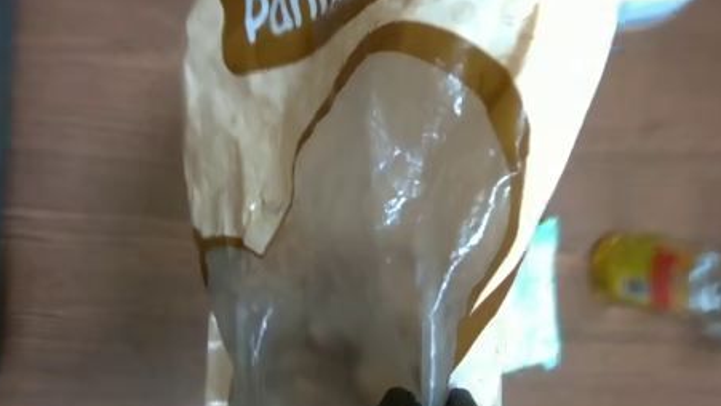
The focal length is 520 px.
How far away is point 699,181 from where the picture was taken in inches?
18.10

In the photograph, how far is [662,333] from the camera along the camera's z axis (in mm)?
449

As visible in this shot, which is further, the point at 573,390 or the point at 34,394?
the point at 573,390

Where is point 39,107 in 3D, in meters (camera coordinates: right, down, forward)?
(-0.219, -0.064, 0.387)

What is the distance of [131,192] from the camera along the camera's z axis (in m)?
0.39

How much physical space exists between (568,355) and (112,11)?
0.45 meters

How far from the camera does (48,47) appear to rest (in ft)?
1.28

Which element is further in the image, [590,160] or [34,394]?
[590,160]

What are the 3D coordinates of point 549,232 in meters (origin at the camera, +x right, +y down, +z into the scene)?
(0.155, 0.024, 0.413)

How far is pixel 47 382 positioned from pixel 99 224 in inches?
4.56

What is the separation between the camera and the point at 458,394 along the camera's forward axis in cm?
8.5

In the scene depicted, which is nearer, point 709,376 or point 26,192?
point 26,192

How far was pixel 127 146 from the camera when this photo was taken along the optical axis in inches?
15.48

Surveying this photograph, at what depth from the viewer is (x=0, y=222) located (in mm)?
381

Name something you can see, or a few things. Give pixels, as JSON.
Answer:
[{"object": "crinkled bag", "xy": [365, 184]}]

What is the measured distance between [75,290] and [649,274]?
42.1 cm

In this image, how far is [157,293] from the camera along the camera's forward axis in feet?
1.29

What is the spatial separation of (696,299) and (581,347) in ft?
0.41
